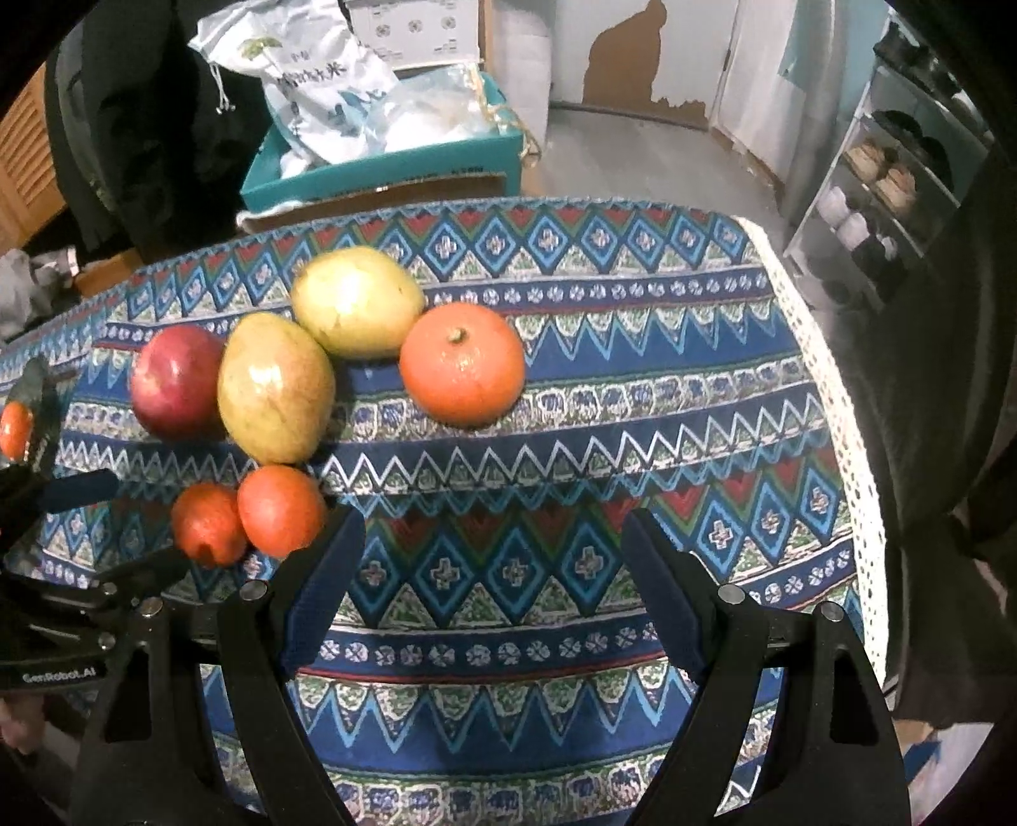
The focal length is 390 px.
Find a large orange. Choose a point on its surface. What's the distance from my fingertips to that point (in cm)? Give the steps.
Where the fingertips would meet: pixel (495, 519), depth ~ 12.9 cm
Large orange: pixel (461, 356), depth ~ 17.4 cm
Ahead = object depth - fingertip depth = 17.4 - 12.9 = 4.5 cm
Right of the fingertips ~ -1.5 cm
Down from the fingertips ~ -6.1 cm
Straight-line distance = sqrt(ahead**2 + right**2 + down**2) = sqrt(4.5**2 + (-1.5)**2 + (-6.1)**2) = 7.7 cm
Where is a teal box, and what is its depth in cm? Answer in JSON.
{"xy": [496, 153], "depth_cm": 38.4}
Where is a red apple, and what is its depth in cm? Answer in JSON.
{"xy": [175, 380], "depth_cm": 16.1}
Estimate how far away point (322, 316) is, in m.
0.183
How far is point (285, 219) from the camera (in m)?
0.395
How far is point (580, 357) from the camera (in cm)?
22.8
